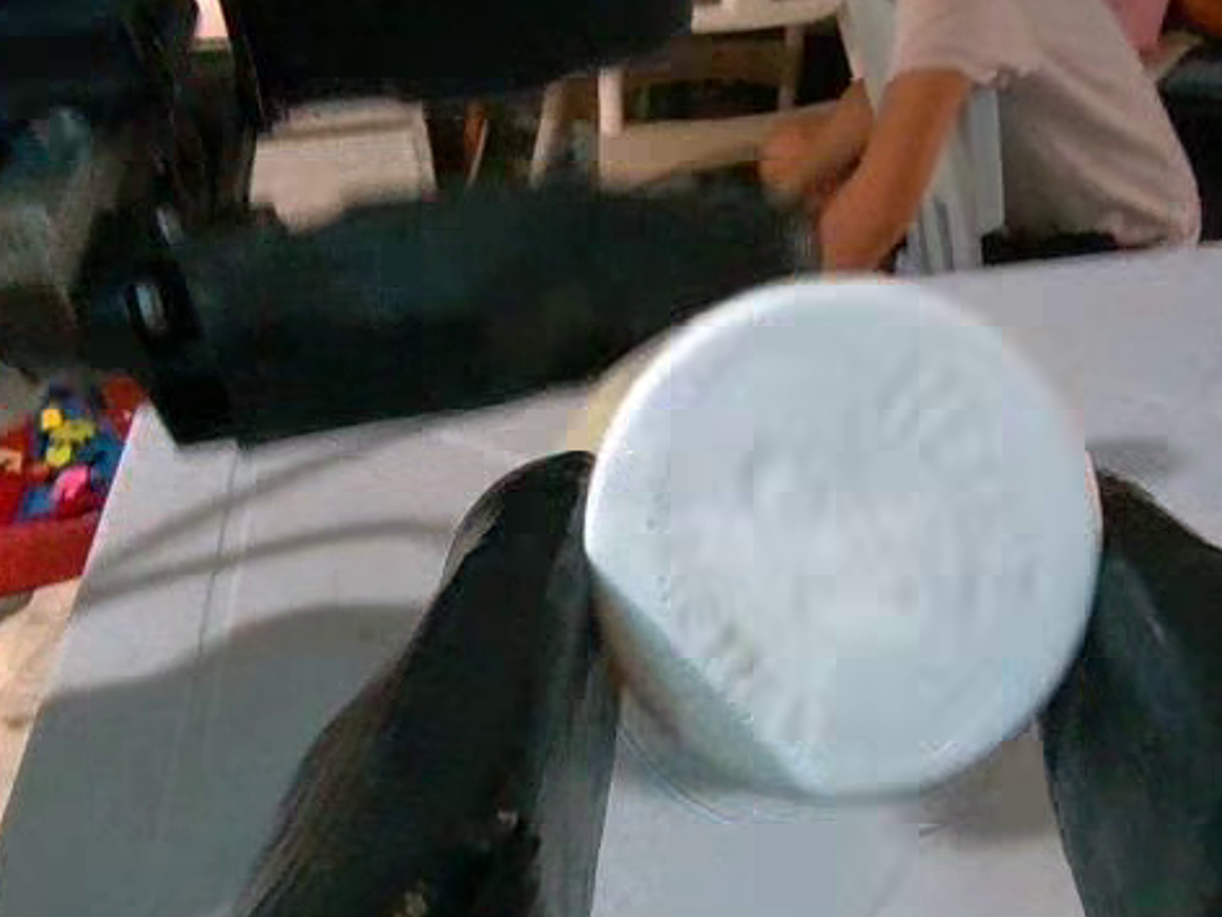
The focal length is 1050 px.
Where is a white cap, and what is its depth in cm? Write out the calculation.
Pixel: (837, 532)
Edges: (842, 278), (842, 799)
Apparent span = 799 - 278 = 521 px
Actual span ≈ 4.0 cm
Depth = focal length × actual span / apparent span = 1050 × 4.0 / 521 = 8.1 cm
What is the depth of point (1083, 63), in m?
0.945
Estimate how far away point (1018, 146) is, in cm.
97.9
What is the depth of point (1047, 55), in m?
0.932
